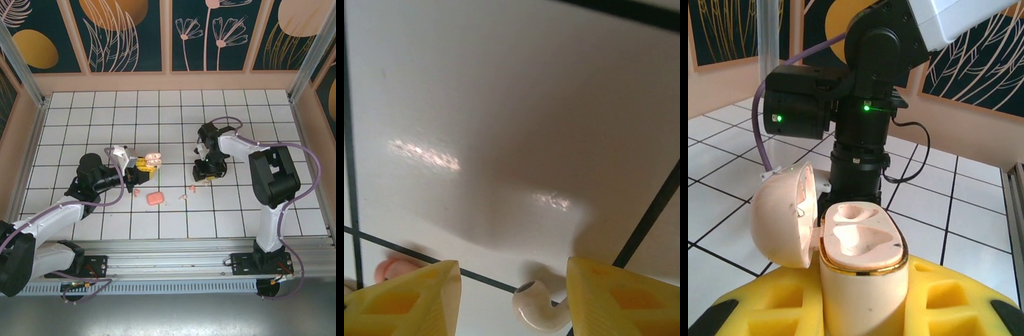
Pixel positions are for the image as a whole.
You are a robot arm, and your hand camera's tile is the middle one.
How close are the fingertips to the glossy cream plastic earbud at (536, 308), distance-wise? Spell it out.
sixteen millimetres
